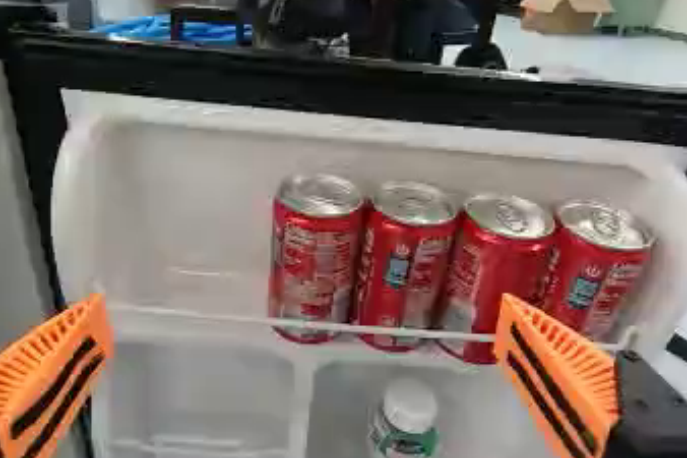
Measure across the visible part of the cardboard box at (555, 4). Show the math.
Actual size: about 112.0 cm
Edge pixels: (521, 4), (610, 4)
Size in pixels = 610 - 521 = 89 px
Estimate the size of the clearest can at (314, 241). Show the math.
Actual size: about 9.0 cm
Edge pixels: (307, 318), (321, 176)
Size in pixels = sqrt((321 - 307)^2 + (318 - 176)^2) = 143 px
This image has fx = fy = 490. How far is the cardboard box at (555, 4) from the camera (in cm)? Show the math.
Depth = focal length * actual size / size in pixels = 490 * 112.0 / 89 = 616.6 cm
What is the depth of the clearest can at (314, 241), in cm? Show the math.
Depth = focal length * actual size / size in pixels = 490 * 9.0 / 143 = 30.8 cm
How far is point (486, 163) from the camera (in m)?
0.31
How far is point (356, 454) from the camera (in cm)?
40.5
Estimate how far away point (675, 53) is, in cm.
560.2
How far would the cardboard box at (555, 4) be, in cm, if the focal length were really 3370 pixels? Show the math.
Depth = focal length * actual size / size in pixels = 3370 * 112.0 / 89 = 4240.9 cm
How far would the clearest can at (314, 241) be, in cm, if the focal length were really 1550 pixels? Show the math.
Depth = focal length * actual size / size in pixels = 1550 * 9.0 / 143 = 97.6 cm
